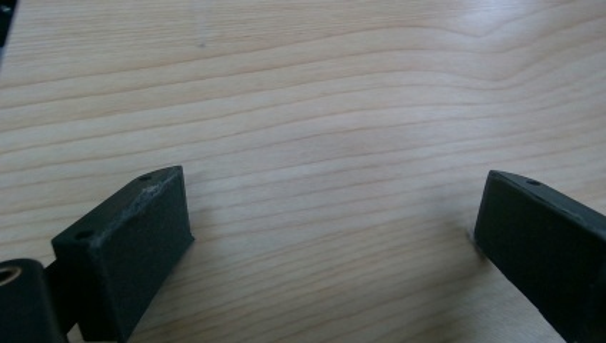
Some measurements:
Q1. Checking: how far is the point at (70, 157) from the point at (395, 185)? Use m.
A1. Roughly 0.112 meters in a straight line.

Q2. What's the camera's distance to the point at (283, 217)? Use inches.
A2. It's roughly 3.9 inches from the lens.

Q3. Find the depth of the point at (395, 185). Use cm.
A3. Estimated at 10.4 centimeters.

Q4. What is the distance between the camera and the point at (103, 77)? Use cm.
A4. Estimated at 12.3 centimeters.

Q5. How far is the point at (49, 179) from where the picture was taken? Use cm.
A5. 10.3 centimeters from the camera.

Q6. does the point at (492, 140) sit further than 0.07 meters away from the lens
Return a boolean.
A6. True

